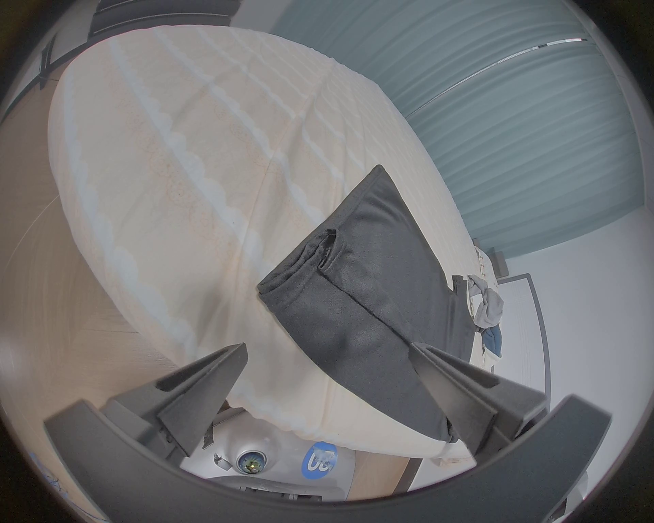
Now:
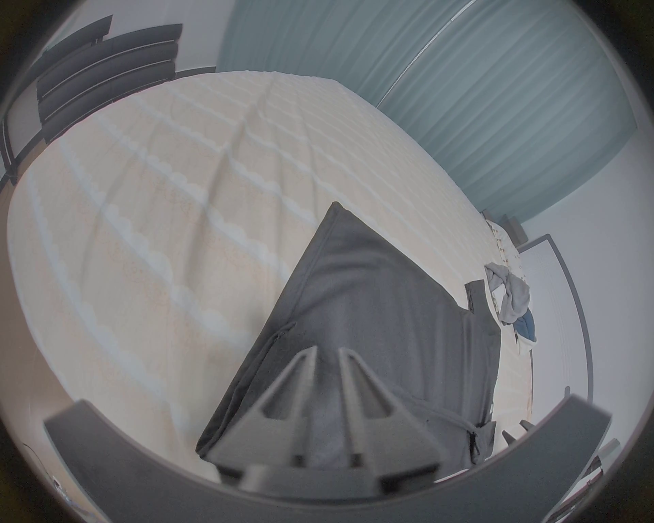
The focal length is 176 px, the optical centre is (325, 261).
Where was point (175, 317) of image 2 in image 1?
[269, 175]
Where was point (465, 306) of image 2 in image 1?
[451, 289]
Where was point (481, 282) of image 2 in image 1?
[465, 282]
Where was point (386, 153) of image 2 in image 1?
[409, 155]
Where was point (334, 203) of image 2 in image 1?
[379, 165]
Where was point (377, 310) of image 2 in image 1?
[399, 245]
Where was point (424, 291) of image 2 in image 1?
[426, 256]
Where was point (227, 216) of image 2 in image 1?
[312, 137]
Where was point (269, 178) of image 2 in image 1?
[337, 130]
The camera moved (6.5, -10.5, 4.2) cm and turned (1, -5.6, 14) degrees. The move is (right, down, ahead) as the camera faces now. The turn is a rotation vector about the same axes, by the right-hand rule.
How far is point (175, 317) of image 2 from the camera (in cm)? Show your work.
Match in image 1: (269, 175)
Lens distortion: too large to triangulate
Depth by eye ≈ 10.8 cm
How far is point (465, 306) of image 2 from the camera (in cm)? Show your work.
Match in image 1: (451, 289)
Lens distortion: too large to triangulate
Depth by eye ≈ 32.9 cm
